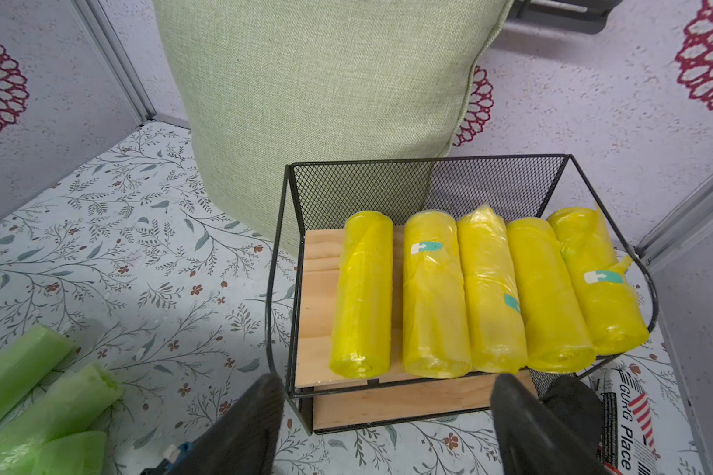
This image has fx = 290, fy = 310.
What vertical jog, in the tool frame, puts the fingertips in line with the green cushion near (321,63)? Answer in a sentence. Move the gripper 92 mm up.
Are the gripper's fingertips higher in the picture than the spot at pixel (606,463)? Yes.
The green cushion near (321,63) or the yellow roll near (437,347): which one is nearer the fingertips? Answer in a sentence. The yellow roll — that one's closer.
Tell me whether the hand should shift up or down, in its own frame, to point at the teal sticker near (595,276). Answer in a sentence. It's down.
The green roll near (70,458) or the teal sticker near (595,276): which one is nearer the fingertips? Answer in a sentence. The teal sticker — that one's closer.
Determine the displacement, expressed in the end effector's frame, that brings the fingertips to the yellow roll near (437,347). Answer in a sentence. Move 36 mm right, 82 mm down and 92 mm forward.
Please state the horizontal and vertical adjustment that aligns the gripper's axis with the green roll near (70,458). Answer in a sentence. The in-plane displacement from the gripper axis to the green roll near (70,458) amounts to 314 mm left and 235 mm down.
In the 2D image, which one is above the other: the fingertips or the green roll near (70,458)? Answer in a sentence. The fingertips appear above the green roll near (70,458) in the 2D image.
